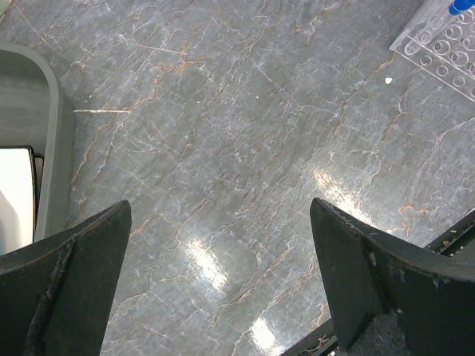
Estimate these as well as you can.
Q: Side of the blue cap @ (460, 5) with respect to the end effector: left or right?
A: Right
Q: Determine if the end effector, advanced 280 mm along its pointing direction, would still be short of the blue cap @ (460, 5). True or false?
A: False
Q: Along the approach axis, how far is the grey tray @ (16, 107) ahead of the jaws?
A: Around 20 cm
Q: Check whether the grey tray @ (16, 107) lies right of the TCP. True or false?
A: False
